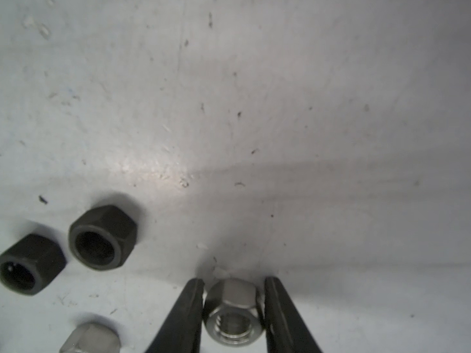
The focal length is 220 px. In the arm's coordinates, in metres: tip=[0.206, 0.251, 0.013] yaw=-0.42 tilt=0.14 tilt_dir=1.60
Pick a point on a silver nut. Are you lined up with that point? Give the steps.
Silver nut: pixel (233, 314)
Where the gripper would land: (235, 290)
Offset right in the image: about 0.000 m
Offset up in the image: about -0.004 m
Image right, in the arm's axes = (cos(yaw), sin(yaw)) = (cos(-0.42), sin(-0.42)) = (0.913, -0.408)
Image up, in the arm's axes = (-sin(yaw), cos(yaw)) = (0.408, 0.913)
Move = offset right * image right + offset up * image up = 0.000 * (0.913, -0.408) + (-0.004) * (0.408, 0.913) = (-0.002, -0.004) m
Target = tip + move = (0.206, 0.251) + (-0.002, -0.004) = (0.204, 0.247) m
Distance to move = sqrt((-0.002)^2 + (-0.004)^2) = 0.004 m
Lined up (within 0.02 m)? 0.004 < 0.02, so yes
